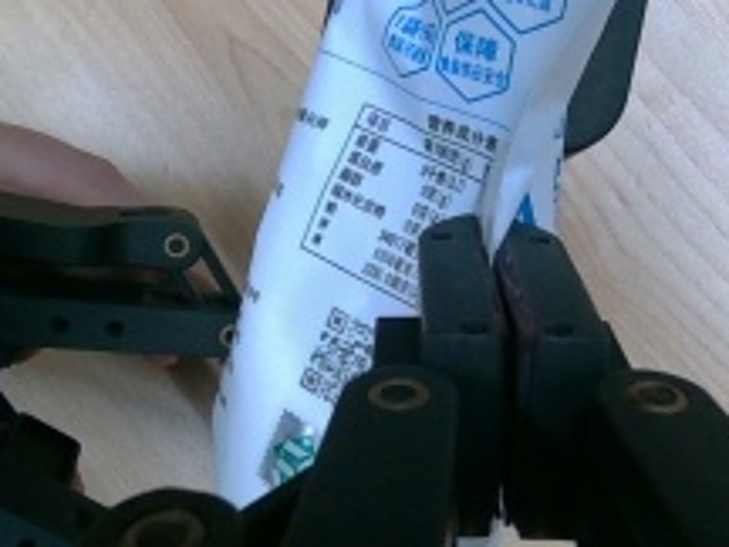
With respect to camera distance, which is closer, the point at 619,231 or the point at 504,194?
the point at 504,194

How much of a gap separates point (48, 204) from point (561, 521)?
117 millimetres

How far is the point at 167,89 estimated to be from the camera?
25.8cm

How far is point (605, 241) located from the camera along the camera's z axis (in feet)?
0.801

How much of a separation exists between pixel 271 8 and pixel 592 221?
0.434 feet

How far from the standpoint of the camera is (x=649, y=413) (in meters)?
0.070

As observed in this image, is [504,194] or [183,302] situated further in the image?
[183,302]

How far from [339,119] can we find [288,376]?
4.7 cm

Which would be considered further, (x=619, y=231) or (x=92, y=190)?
(x=619, y=231)

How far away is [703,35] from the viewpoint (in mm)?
239

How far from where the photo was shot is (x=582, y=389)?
0.080m

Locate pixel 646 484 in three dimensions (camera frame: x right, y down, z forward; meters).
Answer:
(0.024, 0.018, 0.062)

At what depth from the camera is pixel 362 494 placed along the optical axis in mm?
62

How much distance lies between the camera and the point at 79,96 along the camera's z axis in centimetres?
26.1

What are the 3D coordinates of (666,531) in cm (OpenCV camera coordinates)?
(2.5, 2.1, 5.8)

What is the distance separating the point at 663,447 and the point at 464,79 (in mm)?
67

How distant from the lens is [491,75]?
110mm

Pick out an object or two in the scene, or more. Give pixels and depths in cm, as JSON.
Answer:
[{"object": "white printed pouch", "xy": [453, 102], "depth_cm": 11.5}]
